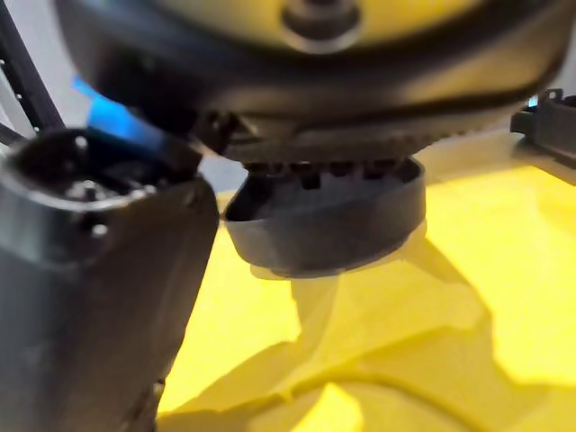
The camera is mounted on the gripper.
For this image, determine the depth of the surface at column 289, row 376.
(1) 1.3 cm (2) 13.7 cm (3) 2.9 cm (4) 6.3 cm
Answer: (2)
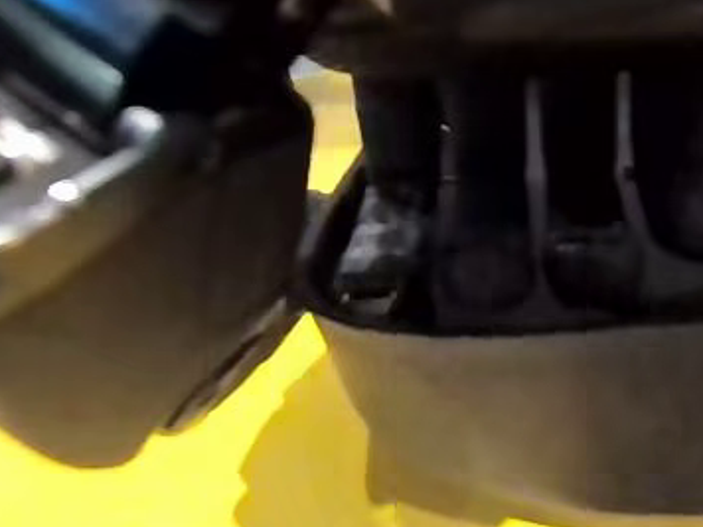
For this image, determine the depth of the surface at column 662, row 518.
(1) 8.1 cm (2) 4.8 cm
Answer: (1)
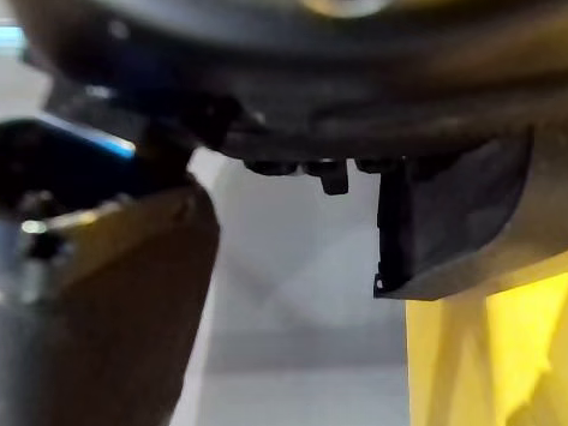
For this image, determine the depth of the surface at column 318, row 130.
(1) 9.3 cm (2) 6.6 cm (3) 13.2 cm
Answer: (2)
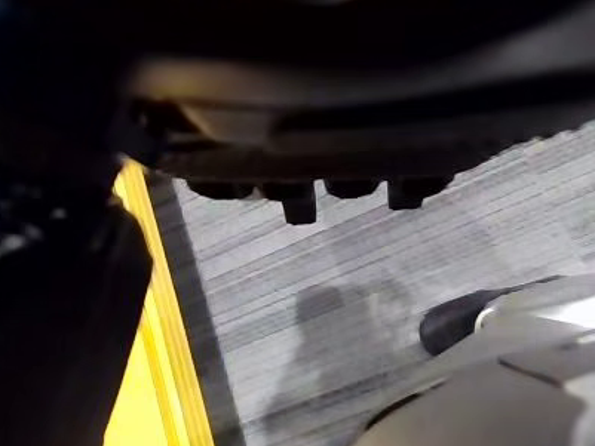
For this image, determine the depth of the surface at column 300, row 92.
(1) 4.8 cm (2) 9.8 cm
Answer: (1)
